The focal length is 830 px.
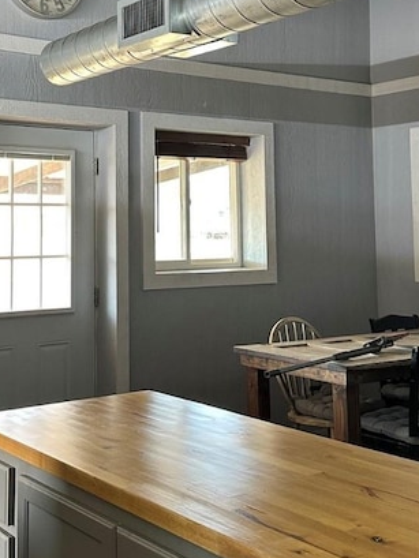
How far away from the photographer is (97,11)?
4.65m

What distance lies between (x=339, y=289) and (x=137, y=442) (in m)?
3.90

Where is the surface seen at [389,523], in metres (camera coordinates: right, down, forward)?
(0.34, 0.46, 1.68)

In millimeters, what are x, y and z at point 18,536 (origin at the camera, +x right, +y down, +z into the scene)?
(-509, 677, 2259)

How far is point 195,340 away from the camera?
5.19 m

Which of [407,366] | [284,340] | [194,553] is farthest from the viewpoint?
[284,340]

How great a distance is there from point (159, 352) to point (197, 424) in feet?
8.37

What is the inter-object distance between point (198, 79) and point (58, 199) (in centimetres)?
124

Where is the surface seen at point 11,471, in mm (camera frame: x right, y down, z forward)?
(-539, 518, 2290)

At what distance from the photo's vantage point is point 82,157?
475 centimetres

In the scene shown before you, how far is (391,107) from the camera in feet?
19.8

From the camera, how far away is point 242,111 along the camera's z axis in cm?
539

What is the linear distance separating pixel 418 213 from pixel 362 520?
4.40m

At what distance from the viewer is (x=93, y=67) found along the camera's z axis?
139 inches

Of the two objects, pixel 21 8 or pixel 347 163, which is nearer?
pixel 21 8

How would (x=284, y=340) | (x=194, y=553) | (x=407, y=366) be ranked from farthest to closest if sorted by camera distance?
(x=284, y=340)
(x=407, y=366)
(x=194, y=553)

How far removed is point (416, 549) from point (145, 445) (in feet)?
2.81

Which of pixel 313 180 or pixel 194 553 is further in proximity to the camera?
pixel 313 180

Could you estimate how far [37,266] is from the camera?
4611 mm

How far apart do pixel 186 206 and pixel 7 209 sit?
1.25 metres

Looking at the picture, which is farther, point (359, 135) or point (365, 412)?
point (359, 135)

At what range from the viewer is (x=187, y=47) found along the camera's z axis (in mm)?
3053

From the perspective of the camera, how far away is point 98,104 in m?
4.67
